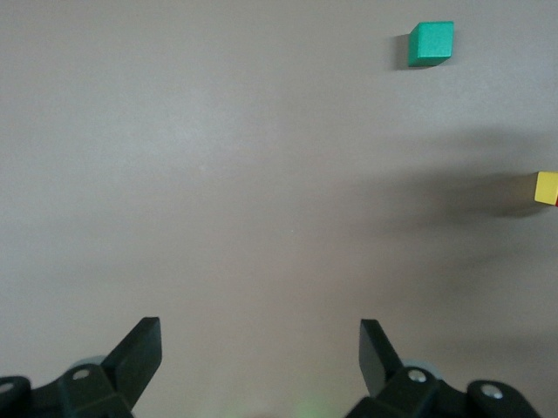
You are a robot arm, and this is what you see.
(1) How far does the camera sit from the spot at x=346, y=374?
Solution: Roughly 64.3 centimetres.
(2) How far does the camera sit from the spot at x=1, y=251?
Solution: Roughly 64.5 centimetres.
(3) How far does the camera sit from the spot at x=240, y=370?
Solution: Roughly 65.7 centimetres.
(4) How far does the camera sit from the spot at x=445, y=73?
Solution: Roughly 53.8 centimetres.
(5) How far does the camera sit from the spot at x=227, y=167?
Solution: Roughly 58.8 centimetres.
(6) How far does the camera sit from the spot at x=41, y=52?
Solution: Roughly 57.4 centimetres.
